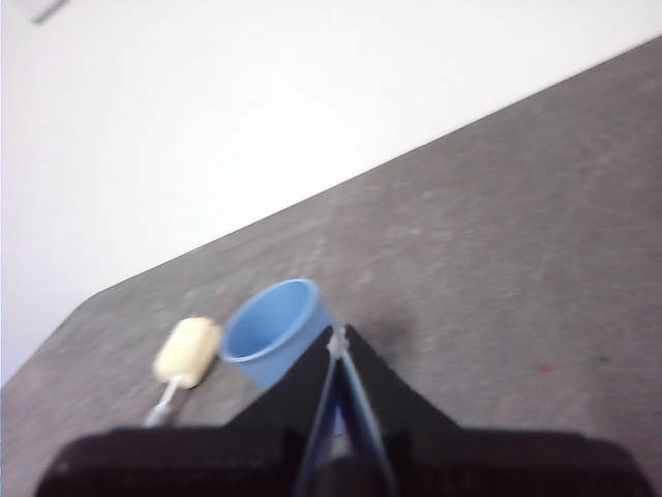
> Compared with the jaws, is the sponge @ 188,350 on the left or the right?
Left, as far as I can tell.
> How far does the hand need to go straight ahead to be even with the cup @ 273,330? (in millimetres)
About 217 mm along the axis.
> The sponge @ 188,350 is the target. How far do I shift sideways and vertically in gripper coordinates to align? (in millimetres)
You'd move 168 mm left and 226 mm down.
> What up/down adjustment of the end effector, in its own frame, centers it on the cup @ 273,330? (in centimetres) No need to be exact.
The gripper should go 13 cm down.
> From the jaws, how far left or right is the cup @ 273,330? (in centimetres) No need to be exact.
Probably 5 cm left.
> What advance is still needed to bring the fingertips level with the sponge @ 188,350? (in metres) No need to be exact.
About 0.33 m, forward only.
